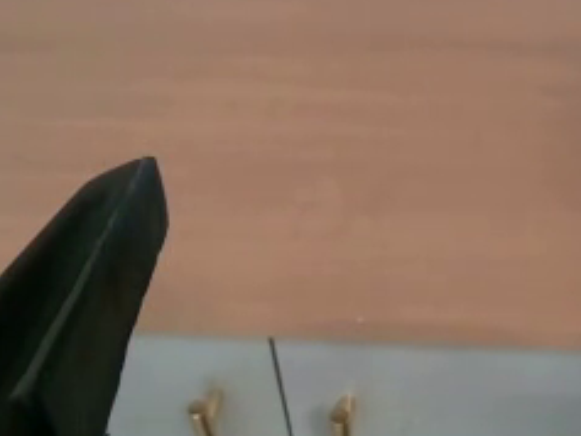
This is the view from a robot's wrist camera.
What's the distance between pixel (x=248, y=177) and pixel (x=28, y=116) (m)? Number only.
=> 0.170
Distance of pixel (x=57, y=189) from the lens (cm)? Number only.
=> 50.6
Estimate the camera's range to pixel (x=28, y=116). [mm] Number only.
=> 568
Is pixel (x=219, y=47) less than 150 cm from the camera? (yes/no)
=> Yes.
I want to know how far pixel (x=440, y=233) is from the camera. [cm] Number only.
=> 45.0
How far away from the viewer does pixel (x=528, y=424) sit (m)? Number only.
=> 0.478
